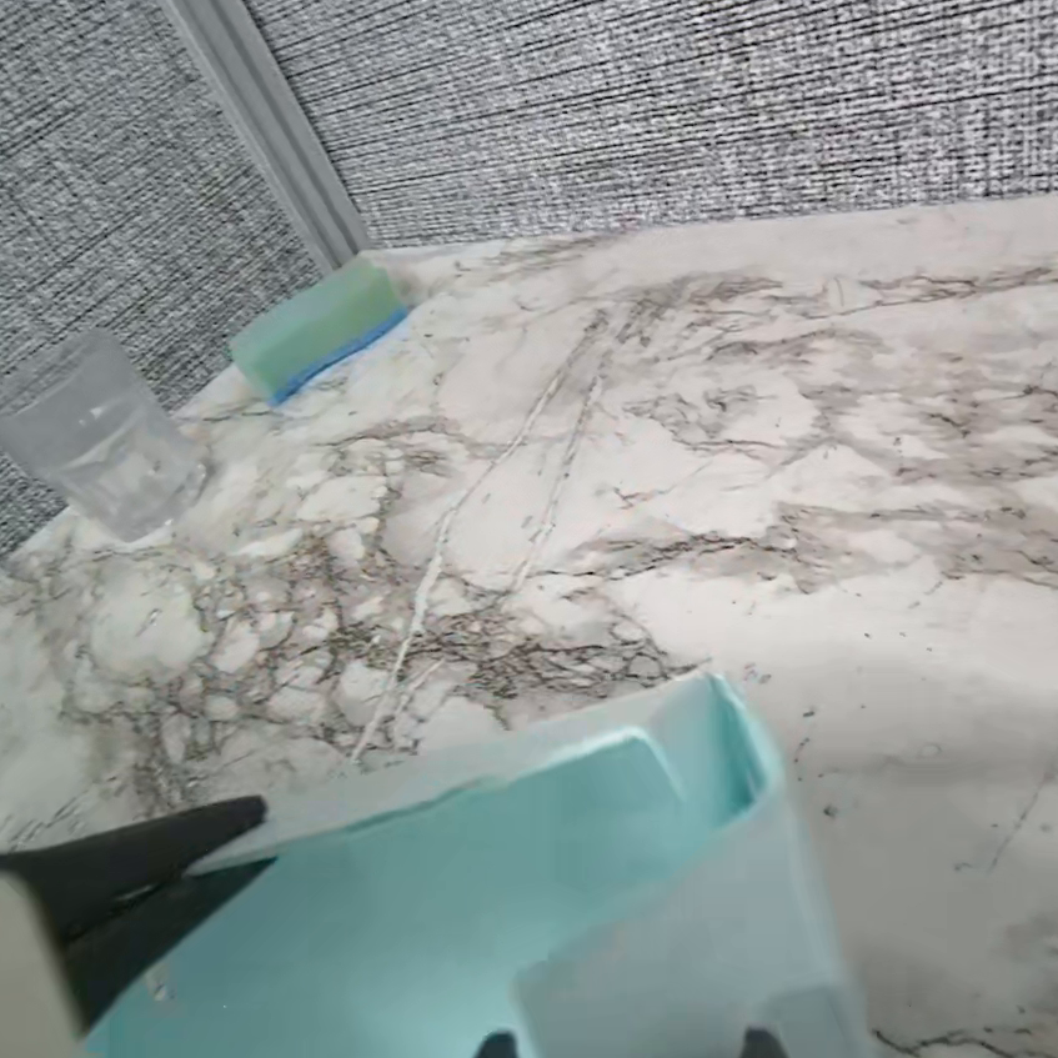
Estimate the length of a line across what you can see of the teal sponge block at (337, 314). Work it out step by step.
True size ≈ 11.0 cm
Edge pixels: (245, 375), (390, 280)
Apparent size = √((390 − 245)² + (375 − 280)²) = 173 px
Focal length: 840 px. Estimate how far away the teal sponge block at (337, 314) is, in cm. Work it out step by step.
Distance from the camera = focal length × true size ÷ apparent size = 840 × 11.0 ÷ 173 = 53.4 cm
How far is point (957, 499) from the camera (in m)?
0.282
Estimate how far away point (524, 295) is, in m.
0.521
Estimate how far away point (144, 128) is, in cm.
63.8
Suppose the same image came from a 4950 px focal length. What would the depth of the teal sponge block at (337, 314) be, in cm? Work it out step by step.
Distance from the camera = focal length × true size ÷ apparent size = 4950 × 11.0 ÷ 173 = 314.7 cm
